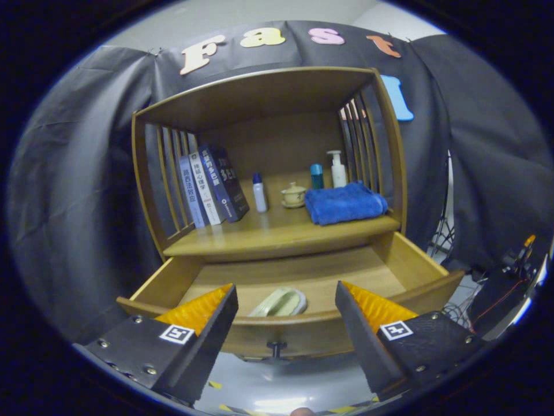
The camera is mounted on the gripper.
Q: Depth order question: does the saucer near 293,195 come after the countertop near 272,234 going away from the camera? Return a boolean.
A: true
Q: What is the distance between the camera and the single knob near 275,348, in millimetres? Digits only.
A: 175
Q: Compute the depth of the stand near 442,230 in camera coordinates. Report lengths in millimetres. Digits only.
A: 908
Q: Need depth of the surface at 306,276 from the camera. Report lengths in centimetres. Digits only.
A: 40.1
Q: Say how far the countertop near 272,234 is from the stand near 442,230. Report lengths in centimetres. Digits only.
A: 124.2
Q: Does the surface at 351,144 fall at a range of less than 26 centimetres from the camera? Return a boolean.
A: false
